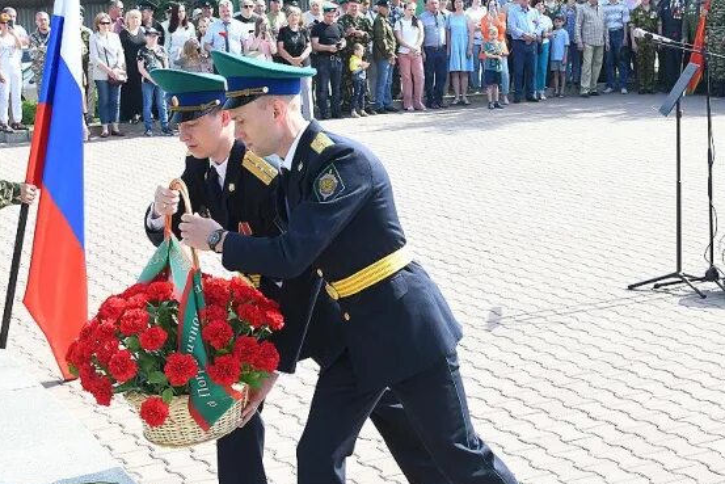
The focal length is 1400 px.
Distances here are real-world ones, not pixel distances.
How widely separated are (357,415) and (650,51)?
20.5 m

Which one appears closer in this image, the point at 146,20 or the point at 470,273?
the point at 470,273

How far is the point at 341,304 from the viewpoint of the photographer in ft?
15.6

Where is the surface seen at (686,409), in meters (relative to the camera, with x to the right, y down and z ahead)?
(1.62, 0.84, 6.98)

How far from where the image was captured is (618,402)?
718 cm

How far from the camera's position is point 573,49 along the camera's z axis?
2522cm

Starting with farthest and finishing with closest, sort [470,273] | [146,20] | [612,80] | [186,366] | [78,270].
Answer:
[612,80], [146,20], [470,273], [78,270], [186,366]

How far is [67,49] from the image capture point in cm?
776

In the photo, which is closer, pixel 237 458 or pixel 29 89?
pixel 237 458

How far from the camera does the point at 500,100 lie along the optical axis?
79.0ft

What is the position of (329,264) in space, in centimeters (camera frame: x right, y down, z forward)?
(-11, 8, 474)

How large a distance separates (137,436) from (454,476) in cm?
271

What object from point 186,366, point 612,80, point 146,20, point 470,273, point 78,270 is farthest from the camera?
point 612,80

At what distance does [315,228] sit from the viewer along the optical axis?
4.55 meters

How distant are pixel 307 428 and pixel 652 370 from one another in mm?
3426

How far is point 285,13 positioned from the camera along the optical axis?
21.9m

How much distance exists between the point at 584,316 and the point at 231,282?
4580 millimetres

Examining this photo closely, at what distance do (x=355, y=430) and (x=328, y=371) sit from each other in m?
0.22

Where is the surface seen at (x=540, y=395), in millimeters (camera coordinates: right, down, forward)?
(937, 806, 7356)

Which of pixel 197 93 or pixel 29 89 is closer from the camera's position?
pixel 197 93

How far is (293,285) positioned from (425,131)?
15.5 meters

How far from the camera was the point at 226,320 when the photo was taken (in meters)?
4.74

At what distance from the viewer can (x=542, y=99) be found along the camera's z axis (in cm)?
2457
